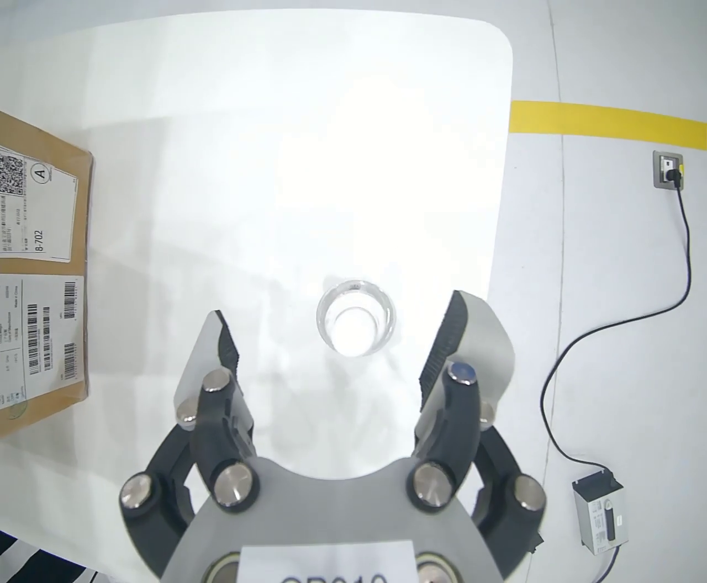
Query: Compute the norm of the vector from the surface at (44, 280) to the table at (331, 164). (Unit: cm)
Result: 24.7
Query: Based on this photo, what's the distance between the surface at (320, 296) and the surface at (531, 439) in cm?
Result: 96.0
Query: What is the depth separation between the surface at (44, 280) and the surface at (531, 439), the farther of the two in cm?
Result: 61.1
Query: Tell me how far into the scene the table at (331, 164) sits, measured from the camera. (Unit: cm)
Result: 22.0
